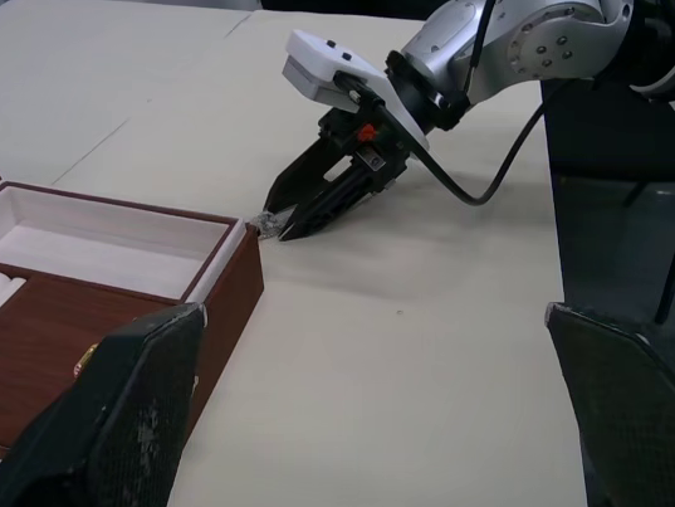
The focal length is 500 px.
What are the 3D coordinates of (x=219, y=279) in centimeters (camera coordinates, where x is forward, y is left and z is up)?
(24.6, 5.9, -1.3)

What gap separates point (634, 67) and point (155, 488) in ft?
1.132

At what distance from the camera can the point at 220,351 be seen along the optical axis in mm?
258

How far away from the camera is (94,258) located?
303 mm

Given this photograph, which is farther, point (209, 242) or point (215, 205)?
point (215, 205)

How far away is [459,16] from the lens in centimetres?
30.9

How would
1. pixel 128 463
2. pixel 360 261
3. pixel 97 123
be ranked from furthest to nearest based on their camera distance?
pixel 97 123, pixel 360 261, pixel 128 463

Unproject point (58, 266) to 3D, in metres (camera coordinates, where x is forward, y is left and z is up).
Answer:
(0.298, 0.170, -0.008)

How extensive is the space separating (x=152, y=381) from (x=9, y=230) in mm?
300

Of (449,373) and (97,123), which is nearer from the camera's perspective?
(449,373)

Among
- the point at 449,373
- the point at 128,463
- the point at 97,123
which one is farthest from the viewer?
the point at 97,123

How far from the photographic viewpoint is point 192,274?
29.2cm

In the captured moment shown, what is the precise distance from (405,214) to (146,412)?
308 mm

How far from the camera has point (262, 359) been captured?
273mm

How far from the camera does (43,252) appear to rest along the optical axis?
1.009ft

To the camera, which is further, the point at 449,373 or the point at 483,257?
the point at 483,257

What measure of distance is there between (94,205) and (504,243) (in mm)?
265

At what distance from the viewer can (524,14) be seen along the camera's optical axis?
0.280 m

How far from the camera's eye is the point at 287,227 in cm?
34.3

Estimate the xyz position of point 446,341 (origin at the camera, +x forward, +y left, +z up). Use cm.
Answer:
(28.0, -6.2, -5.0)

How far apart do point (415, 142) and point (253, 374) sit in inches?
6.37

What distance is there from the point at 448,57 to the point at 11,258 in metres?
0.296

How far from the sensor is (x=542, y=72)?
0.306m
